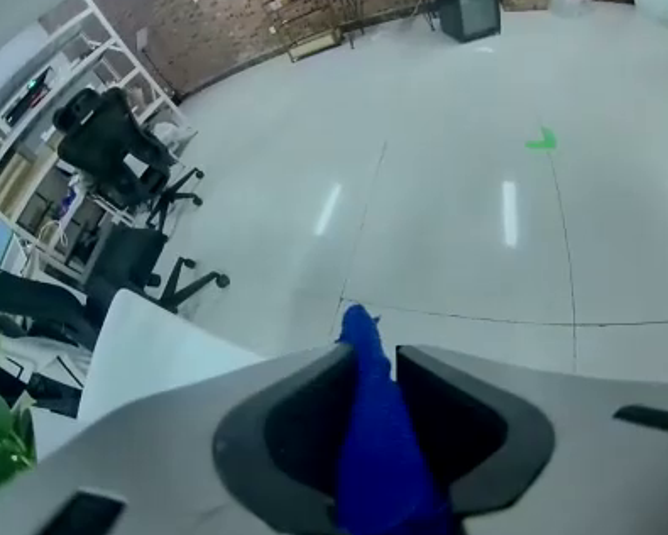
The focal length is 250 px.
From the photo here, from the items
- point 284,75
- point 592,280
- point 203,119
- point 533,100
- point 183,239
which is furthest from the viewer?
point 203,119

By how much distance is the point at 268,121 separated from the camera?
6.440 ft

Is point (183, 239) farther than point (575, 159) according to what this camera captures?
Yes

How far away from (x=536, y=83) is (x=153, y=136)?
2.627 meters

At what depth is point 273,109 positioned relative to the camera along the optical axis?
204.7cm

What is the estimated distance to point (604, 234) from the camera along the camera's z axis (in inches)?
24.41

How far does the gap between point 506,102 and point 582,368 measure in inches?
52.19

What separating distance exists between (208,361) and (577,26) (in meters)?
3.019

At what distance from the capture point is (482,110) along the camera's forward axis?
1.055m

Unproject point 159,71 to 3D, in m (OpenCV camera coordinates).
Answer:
(-3.695, -3.637, 3.722)

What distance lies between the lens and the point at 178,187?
188.5 centimetres

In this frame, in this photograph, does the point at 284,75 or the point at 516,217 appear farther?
the point at 284,75

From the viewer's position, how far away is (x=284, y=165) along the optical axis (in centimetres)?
155.1

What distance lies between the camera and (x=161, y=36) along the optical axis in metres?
2.977

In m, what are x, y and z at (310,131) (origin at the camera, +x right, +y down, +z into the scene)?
(-0.187, -0.938, 1.612)

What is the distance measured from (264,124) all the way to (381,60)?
3.877 ft

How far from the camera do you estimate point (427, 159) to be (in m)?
1.096

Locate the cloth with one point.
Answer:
(376, 459)
